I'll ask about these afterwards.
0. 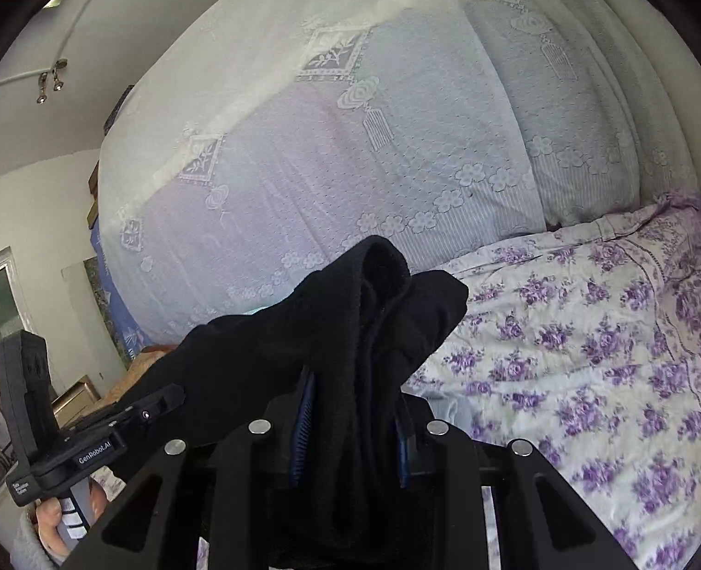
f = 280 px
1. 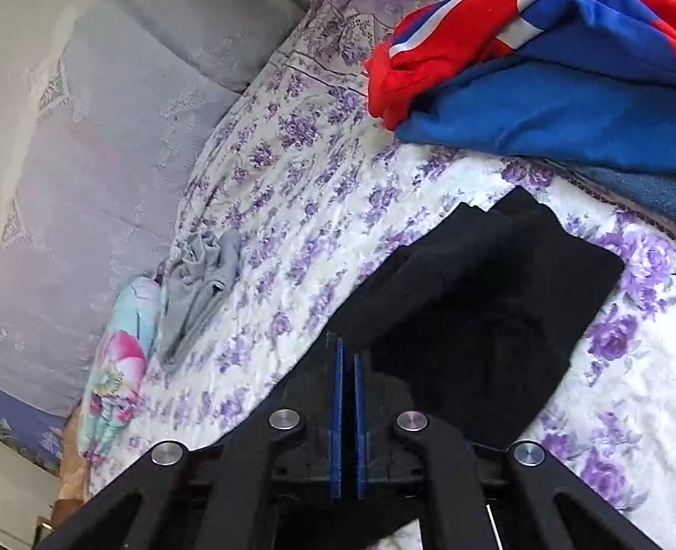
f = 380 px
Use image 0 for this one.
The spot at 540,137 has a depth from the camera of 345 mm.
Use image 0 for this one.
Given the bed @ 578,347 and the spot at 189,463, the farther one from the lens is the bed @ 578,347.
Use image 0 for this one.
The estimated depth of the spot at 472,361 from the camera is 397 mm.
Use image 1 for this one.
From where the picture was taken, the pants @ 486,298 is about 163 mm away.
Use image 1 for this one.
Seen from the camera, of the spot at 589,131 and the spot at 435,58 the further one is the spot at 435,58.
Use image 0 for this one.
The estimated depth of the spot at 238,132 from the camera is 590 mm.
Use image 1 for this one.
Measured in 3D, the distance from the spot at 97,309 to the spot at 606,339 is 1271 mm.
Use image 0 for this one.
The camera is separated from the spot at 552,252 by 384 mm.
